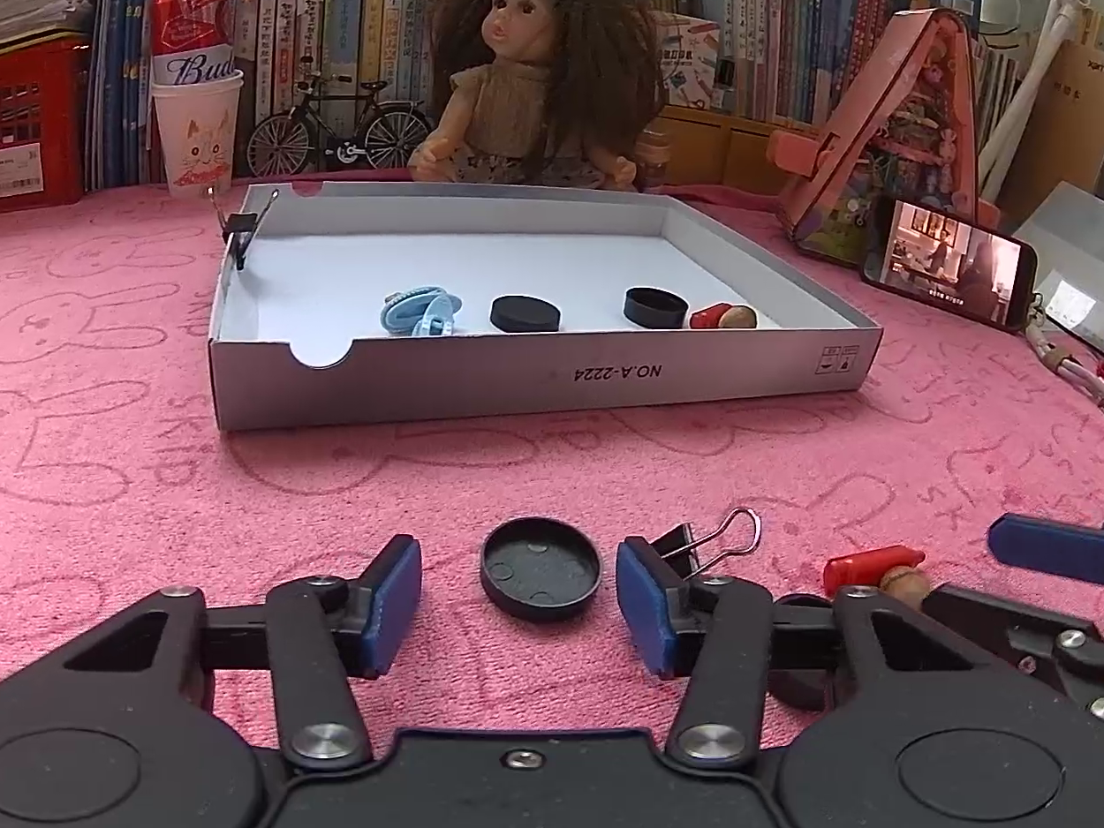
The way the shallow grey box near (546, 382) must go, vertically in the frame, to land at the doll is up.
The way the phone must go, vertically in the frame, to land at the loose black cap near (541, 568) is down.
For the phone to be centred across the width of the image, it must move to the left.
